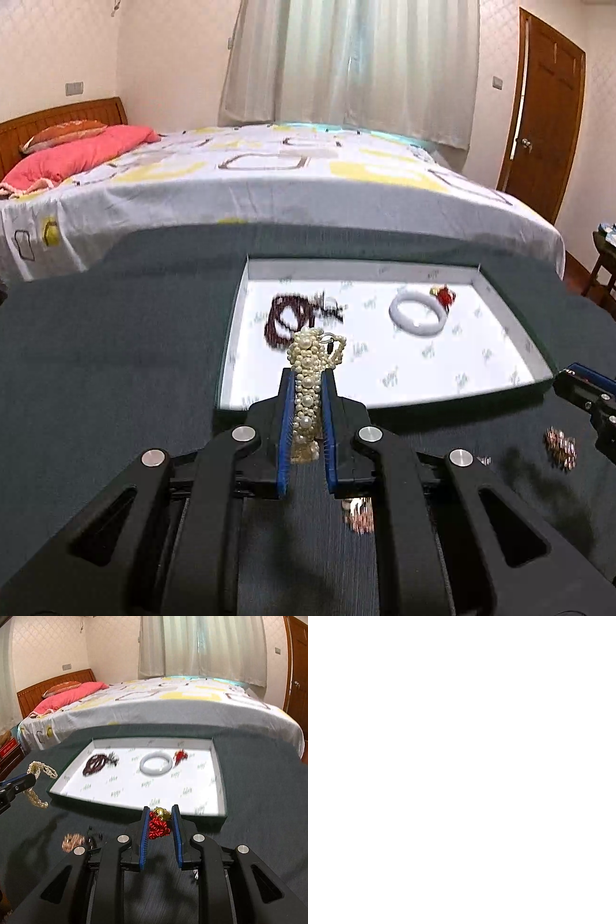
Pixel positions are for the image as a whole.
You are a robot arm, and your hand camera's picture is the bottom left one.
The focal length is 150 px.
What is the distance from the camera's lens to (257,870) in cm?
4.2

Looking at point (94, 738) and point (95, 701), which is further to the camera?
point (95, 701)

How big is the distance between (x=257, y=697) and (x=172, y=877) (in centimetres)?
210.9

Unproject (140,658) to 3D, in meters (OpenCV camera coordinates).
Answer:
(-0.206, -1.492, 1.524)

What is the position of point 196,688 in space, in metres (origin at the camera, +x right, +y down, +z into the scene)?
(0.248, -0.494, 0.750)

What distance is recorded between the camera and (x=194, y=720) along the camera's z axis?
0.497 m

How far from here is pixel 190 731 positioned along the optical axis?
1.464 ft

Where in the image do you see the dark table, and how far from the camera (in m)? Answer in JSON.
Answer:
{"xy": [278, 805], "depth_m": 0.187}

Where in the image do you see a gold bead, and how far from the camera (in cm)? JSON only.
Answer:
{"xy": [162, 813], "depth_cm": 11.8}

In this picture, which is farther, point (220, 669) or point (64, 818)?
point (220, 669)

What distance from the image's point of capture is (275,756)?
30.4cm

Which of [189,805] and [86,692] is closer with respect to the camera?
[189,805]

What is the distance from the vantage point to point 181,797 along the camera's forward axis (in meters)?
0.235

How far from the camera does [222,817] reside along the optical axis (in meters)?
0.163

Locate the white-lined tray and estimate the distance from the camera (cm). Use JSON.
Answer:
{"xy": [220, 796], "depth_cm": 20.5}

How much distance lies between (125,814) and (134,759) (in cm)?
15.9

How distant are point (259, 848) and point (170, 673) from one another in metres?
1.928

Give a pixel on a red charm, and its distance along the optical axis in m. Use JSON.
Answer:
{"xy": [181, 756], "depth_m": 0.309}

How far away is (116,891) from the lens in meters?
0.039

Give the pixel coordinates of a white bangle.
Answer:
(156, 764)

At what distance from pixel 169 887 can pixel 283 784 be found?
0.983 feet

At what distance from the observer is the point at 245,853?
0.053m
